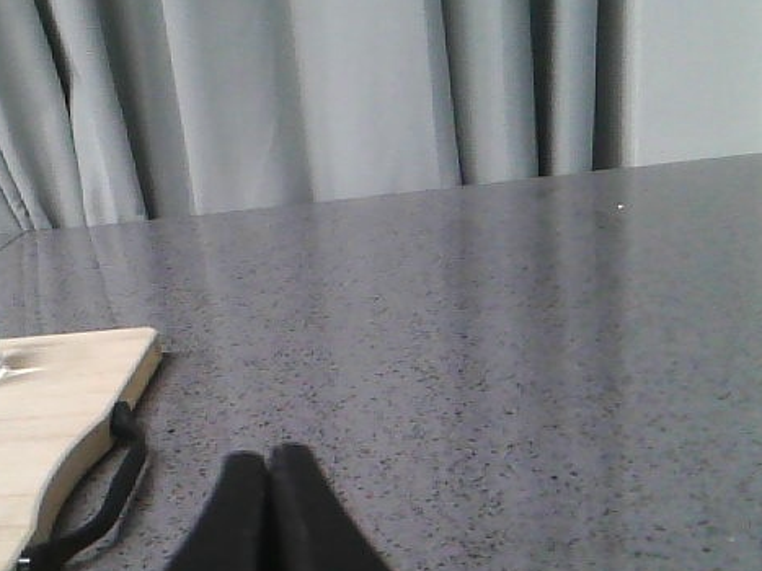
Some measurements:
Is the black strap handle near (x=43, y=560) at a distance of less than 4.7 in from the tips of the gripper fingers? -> no
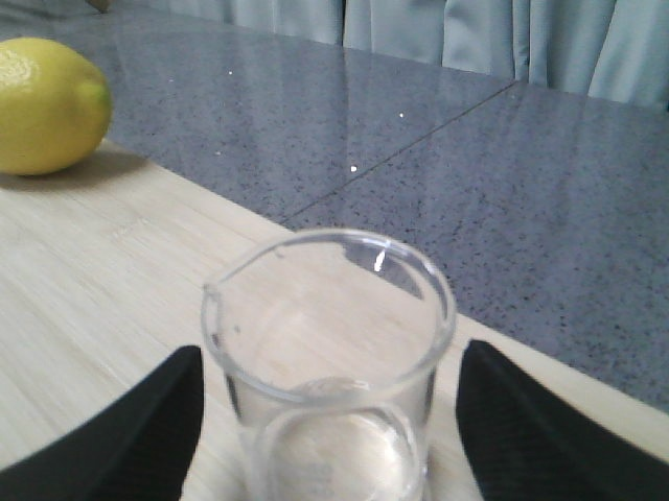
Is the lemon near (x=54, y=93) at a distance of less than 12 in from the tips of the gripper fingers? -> yes
